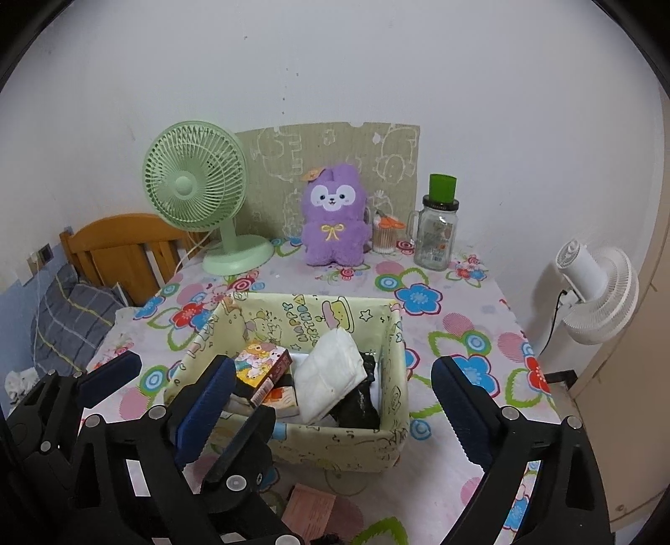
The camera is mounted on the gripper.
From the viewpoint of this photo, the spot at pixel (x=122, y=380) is 11.5 cm away.
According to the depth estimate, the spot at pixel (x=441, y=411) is 25.0 cm from the camera.
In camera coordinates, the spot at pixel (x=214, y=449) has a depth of 21.3 cm.
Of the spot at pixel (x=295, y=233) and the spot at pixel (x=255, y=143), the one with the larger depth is the spot at pixel (x=295, y=233).
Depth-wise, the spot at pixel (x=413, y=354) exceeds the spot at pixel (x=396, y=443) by 17.7 cm.
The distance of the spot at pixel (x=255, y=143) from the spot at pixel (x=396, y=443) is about 62.5 cm.
